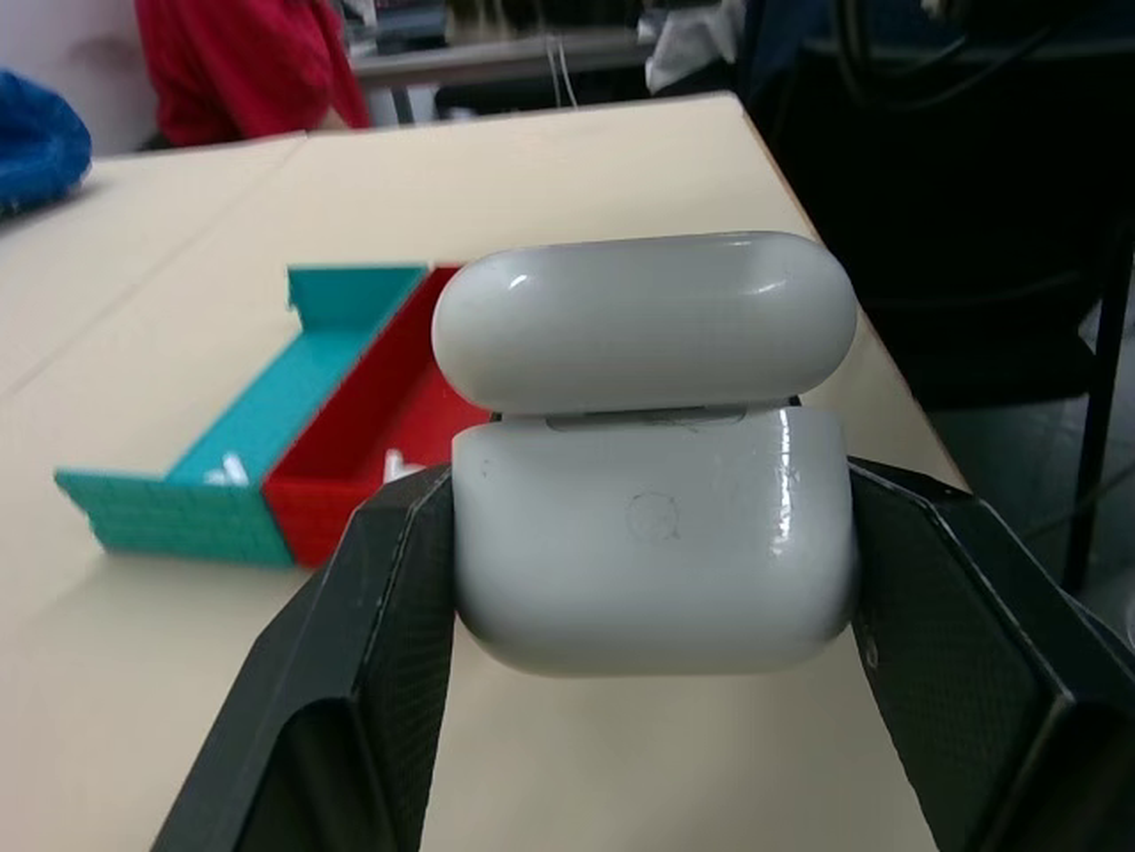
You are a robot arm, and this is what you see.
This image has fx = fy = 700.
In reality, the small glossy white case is 50 mm wide.
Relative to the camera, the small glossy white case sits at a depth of 84 mm.
